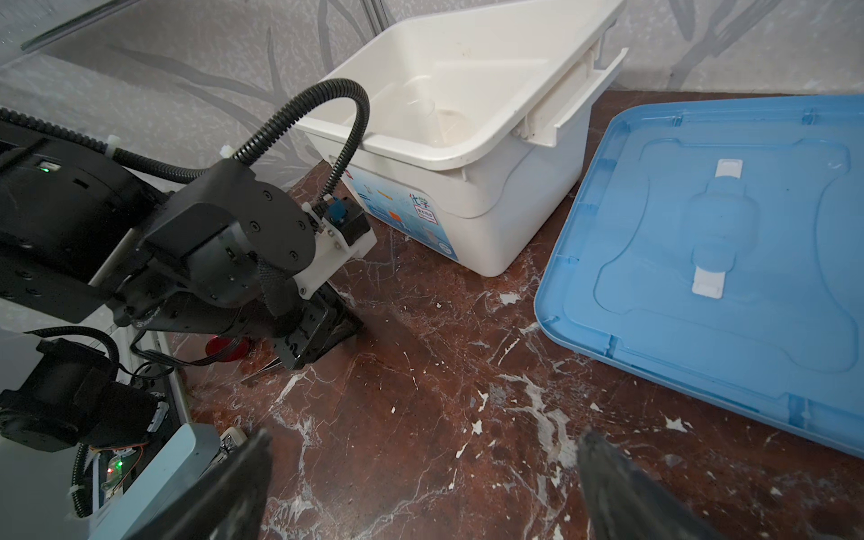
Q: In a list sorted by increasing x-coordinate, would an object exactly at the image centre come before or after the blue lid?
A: Before.
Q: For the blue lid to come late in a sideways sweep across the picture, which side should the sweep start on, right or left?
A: Left.
